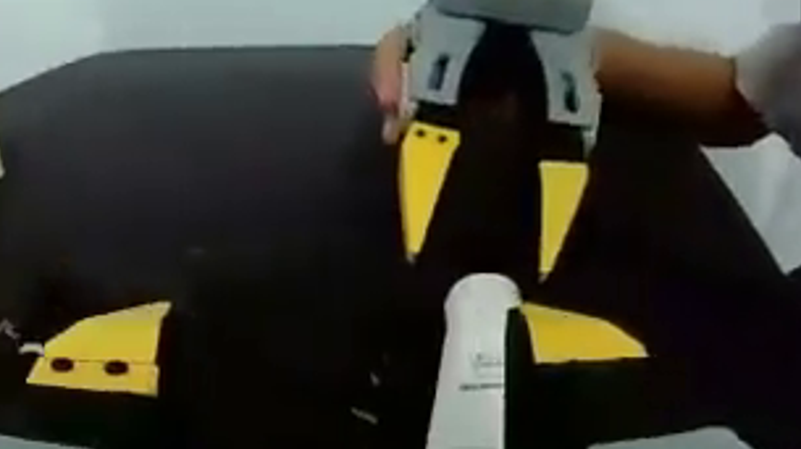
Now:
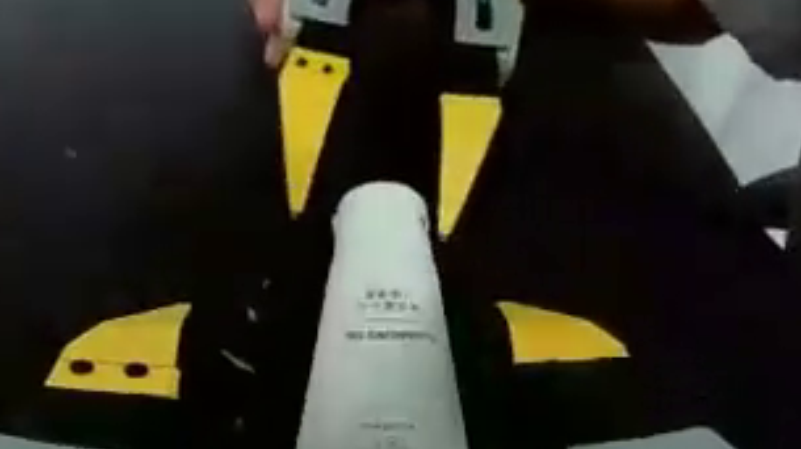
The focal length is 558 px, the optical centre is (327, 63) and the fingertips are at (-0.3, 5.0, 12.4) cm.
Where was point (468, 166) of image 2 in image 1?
[562, 221]
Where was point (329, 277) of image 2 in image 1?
[445, 346]
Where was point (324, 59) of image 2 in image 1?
[438, 131]
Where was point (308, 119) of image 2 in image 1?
[425, 178]
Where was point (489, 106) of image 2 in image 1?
[578, 171]
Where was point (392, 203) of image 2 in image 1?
[494, 290]
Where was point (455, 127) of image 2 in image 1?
[552, 187]
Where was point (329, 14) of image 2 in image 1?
[442, 96]
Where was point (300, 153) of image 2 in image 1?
[418, 204]
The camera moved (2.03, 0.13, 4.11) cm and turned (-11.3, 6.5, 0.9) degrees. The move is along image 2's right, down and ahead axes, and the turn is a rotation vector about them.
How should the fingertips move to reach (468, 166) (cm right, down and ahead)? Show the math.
Match in image 1: (562, 221)
Lens distortion: too large to triangulate
Estimated depth ≈ 16.7 cm
Right of the camera ≈ 4.4 cm
Down from the camera ≈ 3.2 cm
From the fingertips = (right, down, depth) - fingertips = (4.4, 3.2, 16.7) - (-0.3, 5.0, 12.4) = (4.7, -1.8, 4.3) cm
Between the fingers? no
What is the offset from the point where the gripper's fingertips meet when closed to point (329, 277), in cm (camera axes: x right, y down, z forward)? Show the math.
Match in image 1: (445, 346)
Lens distortion: too large to triangulate
Estimated depth ≈ 13.4 cm
Right of the camera ≈ 0.1 cm
Down from the camera ≈ 5.4 cm
From the fingertips = (right, down, depth) - fingertips = (0.1, 5.4, 13.4) - (-0.3, 5.0, 12.4) = (0.4, 0.4, 1.0) cm
Between the fingers? maybe
